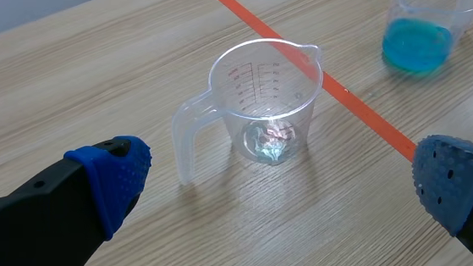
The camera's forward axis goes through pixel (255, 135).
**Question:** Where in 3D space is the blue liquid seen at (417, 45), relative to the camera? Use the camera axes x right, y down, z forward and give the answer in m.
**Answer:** (0.176, -0.099, 0.360)

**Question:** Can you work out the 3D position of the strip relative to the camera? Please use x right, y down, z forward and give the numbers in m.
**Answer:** (0.134, -0.005, 0.340)

